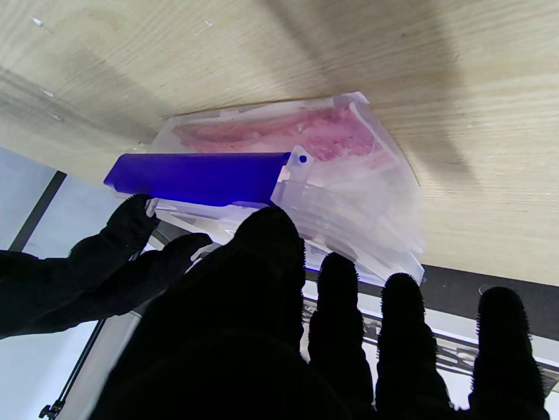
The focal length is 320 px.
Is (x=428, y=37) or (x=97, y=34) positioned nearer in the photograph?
(x=428, y=37)

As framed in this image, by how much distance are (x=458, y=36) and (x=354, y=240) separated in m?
0.090

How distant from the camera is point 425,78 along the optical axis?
5.04 inches

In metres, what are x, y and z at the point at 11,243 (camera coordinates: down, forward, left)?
(0.098, 1.015, 0.782)

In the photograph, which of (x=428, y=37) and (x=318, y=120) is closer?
(x=428, y=37)

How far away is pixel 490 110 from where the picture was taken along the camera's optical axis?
0.132 meters

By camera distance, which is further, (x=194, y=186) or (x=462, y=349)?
(x=462, y=349)

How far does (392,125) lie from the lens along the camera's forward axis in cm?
16.8

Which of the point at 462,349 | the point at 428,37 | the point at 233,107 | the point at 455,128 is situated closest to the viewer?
the point at 428,37

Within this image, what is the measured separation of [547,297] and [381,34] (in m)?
0.474

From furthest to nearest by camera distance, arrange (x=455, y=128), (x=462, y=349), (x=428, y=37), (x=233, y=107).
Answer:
(x=462, y=349)
(x=233, y=107)
(x=455, y=128)
(x=428, y=37)

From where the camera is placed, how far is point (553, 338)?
376 millimetres

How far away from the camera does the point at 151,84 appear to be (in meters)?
0.219

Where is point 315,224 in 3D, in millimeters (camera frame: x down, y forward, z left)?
(6, 137, -16)

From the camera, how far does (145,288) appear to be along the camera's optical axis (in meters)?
0.224

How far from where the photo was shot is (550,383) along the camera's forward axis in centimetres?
36.3

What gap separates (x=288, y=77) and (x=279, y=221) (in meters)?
0.097

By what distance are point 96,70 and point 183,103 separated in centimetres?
5.9

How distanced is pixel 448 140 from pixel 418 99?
3.8 centimetres

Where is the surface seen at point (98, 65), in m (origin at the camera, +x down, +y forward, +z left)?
(-0.094, 0.219, 0.117)

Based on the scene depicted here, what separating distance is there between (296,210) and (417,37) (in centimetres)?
7.9

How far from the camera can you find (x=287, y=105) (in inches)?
7.20

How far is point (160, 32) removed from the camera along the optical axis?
0.534 feet
